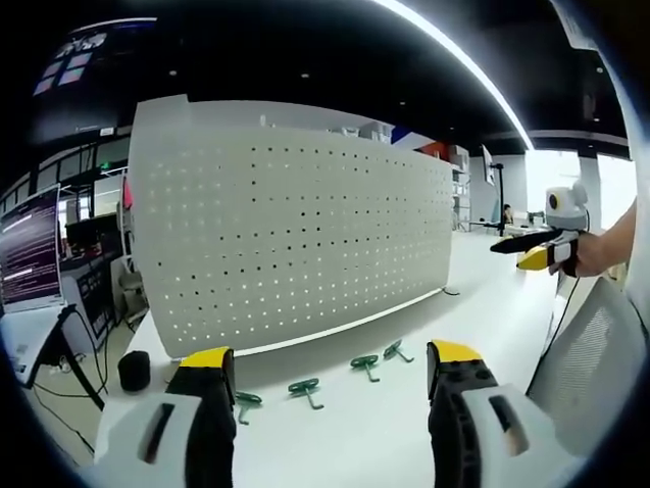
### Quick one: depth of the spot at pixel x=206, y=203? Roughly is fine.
27 cm.

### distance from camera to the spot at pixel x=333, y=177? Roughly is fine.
35 cm.

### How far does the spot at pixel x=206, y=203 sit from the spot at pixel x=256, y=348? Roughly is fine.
26 cm.

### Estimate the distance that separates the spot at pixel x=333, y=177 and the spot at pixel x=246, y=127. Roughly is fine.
16 cm.

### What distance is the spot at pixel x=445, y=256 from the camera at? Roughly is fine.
55 cm.

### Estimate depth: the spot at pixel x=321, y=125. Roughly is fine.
285 cm.

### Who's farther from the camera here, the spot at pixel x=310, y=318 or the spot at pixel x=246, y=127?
The spot at pixel x=310, y=318.

